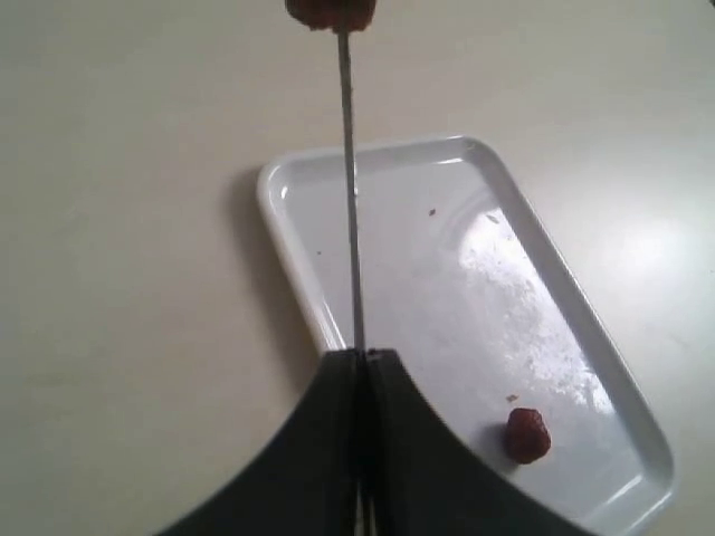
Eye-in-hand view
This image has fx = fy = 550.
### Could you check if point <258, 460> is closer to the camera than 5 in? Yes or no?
yes

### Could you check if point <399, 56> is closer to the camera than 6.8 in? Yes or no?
no

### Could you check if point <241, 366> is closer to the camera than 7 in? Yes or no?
no

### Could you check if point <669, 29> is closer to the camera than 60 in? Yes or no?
yes

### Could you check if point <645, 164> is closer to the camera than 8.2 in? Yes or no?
no

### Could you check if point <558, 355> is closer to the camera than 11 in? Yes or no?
no

